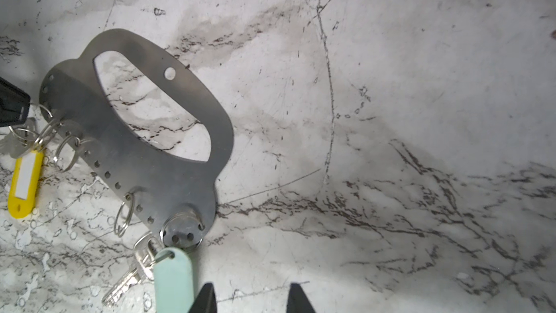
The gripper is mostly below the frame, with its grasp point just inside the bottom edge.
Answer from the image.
Seen from the wrist camera, the teal tag @ <172, 270> is offset from the fingertips by 0.044 m to the left.
The left/right displacement of the yellow tag @ <29, 164> relative to the tool tip is 0.145 m to the left.
The teal tag @ <172, 270> lies ahead of the gripper tips, along the gripper axis, by 0.046 m.
The fingertips would draw level with the yellow tag @ <29, 164> after a forward move of 0.092 m.
